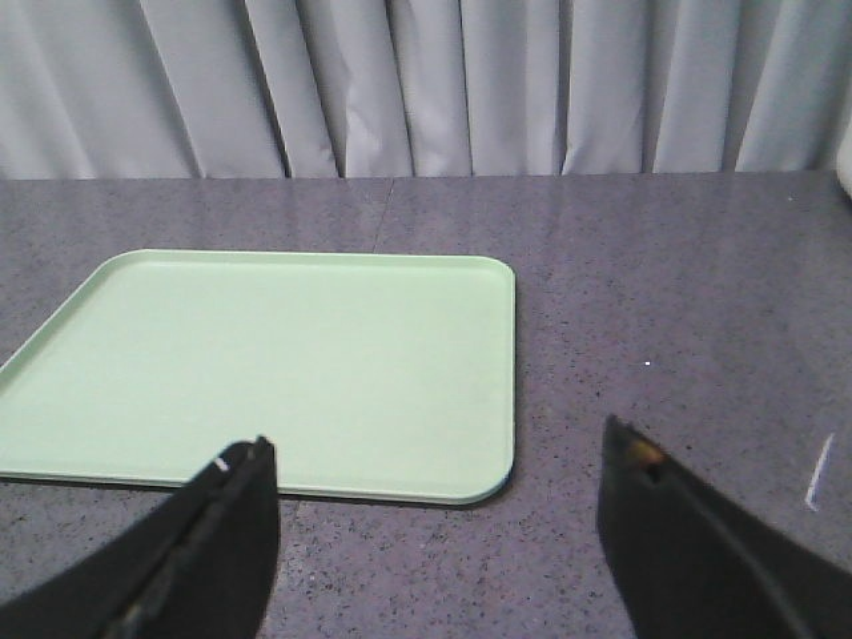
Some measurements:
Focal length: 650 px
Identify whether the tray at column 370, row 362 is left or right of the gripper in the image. I'd say left.
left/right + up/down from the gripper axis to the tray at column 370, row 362 It's 1.7 in to the left and 5.5 in down.
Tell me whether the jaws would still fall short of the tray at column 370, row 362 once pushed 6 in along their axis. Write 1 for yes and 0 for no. 1
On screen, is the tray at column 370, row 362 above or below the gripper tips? In the picture, the tray at column 370, row 362 is above the gripper tips.
